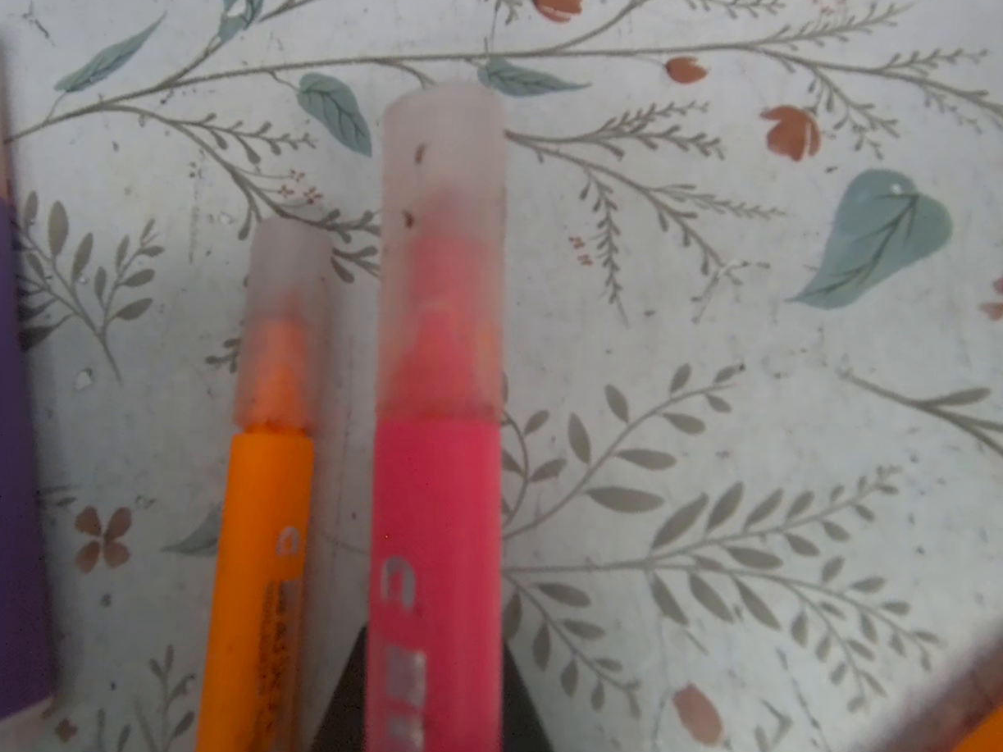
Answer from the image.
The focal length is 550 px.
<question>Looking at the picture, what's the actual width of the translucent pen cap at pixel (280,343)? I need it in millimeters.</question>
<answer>16 mm</answer>
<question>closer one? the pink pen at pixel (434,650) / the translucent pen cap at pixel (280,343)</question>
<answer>the pink pen</answer>
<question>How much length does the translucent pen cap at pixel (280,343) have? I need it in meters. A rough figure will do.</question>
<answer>0.04 m</answer>
